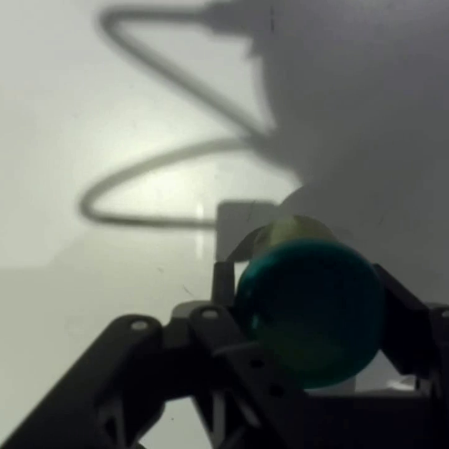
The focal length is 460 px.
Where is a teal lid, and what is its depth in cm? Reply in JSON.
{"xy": [309, 290], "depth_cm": 15.1}
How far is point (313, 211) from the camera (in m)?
0.214
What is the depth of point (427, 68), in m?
0.196
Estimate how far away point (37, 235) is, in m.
0.225
